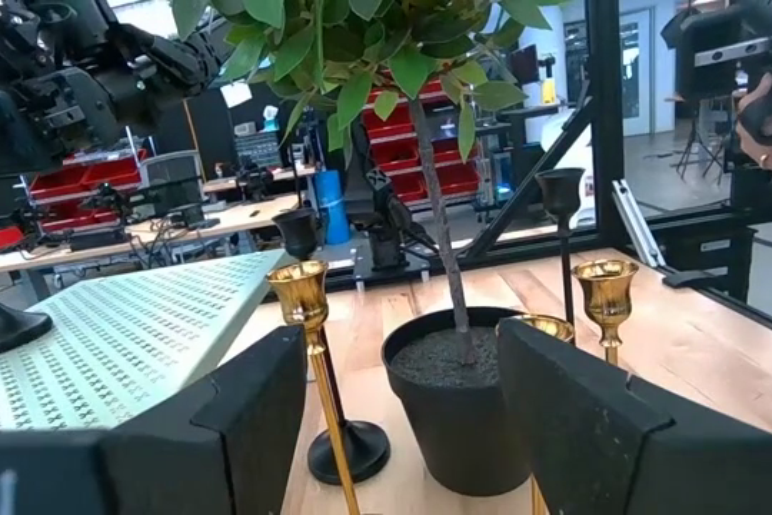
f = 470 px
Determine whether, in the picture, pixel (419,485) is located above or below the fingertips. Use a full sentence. Pixel (419,485) appears below the fingertips in the picture.
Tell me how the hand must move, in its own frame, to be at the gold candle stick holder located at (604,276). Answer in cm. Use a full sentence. The hand-frame displacement from the fingertips to the gold candle stick holder located at (604,276) is 11.7 centimeters right, 3.6 centimeters down and 13.1 centimeters forward.
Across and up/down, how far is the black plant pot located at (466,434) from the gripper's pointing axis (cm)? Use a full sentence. To line the gripper up with the black plant pot located at (466,434) in its own frame, it should move 5.4 centimeters right and 14.6 centimeters down.
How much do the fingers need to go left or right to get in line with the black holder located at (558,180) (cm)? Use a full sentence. Relative to the jaws, the side-to-side position of the black holder located at (558,180) is 12.0 centimeters right.
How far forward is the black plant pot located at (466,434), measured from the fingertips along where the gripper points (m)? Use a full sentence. For the fingertips to be even with the black plant pot located at (466,434), the arm must advance 0.140 meters.
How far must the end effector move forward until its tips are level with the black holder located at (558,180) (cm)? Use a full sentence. Moving straight along its axis, the tool tip reaches the level of the black holder located at (558,180) after 21.5 centimeters.
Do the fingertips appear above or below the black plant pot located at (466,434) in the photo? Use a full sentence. The fingertips appear above the black plant pot located at (466,434) in the photo.
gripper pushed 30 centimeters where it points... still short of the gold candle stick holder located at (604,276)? no
